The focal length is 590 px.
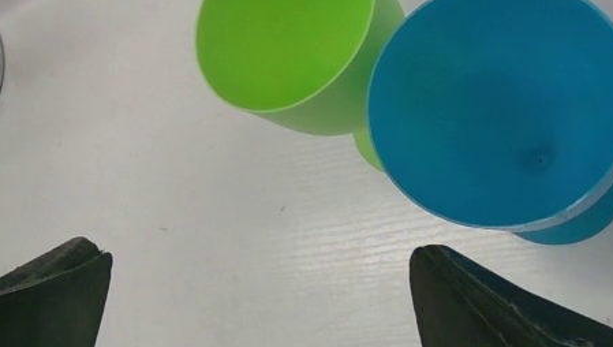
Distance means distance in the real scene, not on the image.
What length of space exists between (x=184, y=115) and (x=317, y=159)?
0.416 feet

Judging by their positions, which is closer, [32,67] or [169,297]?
[169,297]

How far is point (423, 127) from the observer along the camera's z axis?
9.48 inches

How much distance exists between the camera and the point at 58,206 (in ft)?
1.704

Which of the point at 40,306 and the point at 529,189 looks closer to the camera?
the point at 40,306

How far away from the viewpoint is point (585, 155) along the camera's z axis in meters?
0.260

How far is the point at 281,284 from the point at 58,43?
0.344 m

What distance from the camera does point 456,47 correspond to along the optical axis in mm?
230

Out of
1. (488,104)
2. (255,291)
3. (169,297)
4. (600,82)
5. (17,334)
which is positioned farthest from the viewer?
(169,297)

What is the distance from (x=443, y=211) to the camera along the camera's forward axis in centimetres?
20.5

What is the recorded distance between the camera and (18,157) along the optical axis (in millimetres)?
559

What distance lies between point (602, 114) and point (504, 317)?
0.528ft

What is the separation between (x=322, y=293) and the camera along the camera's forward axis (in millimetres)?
386

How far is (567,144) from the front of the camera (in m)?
0.273

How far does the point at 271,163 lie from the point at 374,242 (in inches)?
3.83

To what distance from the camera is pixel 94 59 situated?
1.746ft

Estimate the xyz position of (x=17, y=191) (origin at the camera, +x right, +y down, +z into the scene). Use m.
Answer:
(-0.280, 0.018, 0.551)

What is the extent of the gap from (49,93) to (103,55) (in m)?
0.074

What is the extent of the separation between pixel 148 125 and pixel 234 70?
0.800 ft

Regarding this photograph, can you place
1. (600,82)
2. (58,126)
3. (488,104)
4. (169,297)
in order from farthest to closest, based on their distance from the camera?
(58,126) → (169,297) → (488,104) → (600,82)

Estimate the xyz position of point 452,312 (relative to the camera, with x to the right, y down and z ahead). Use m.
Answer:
(0.029, 0.028, 0.120)

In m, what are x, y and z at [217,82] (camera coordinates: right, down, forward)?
(-0.038, -0.039, 0.249)

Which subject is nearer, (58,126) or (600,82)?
(600,82)
